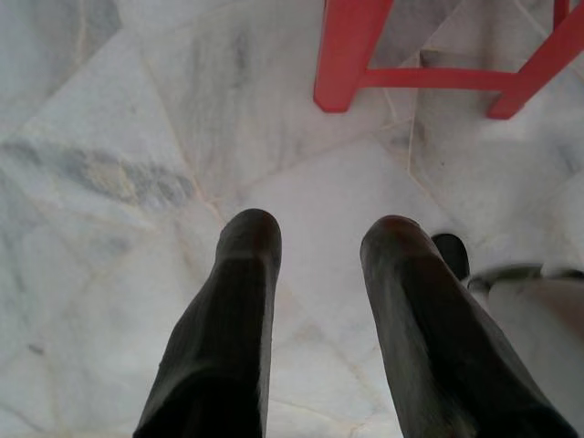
Range to the spot at (297, 401)? Reply in plain English. Roughly 650 millimeters from the viewpoint.
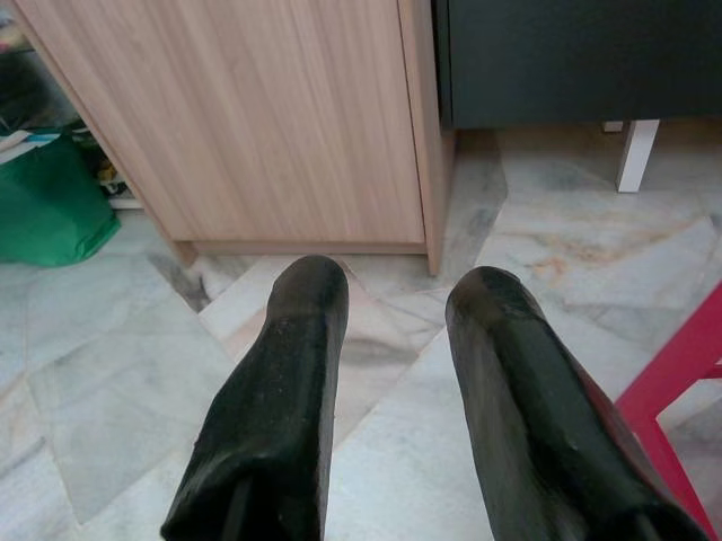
Range to the spot at (429, 264)? Reply in plain English. Roughly 878 millimeters from the viewpoint.
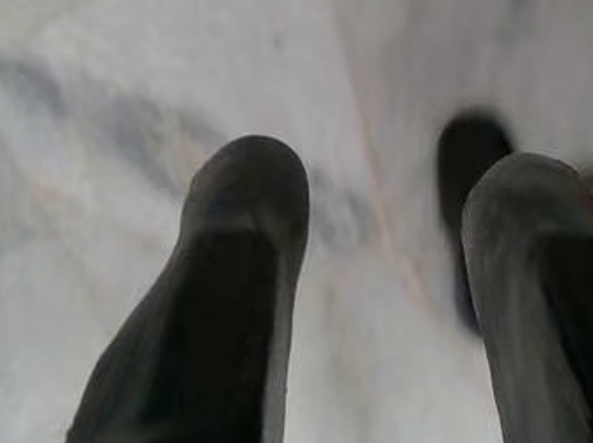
Range to the spot at (442, 192)? Reply in plain English. Roughly 629 millimeters from the viewpoint.
